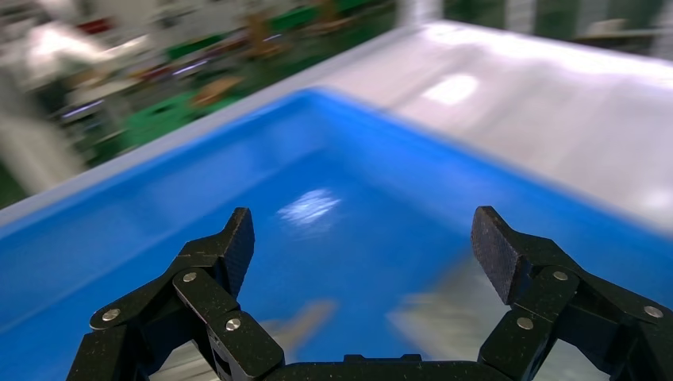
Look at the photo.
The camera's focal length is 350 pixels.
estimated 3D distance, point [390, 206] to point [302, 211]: 3.9 inches.
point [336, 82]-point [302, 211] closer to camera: Point [302, 211].
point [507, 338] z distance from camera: 3.1 inches.
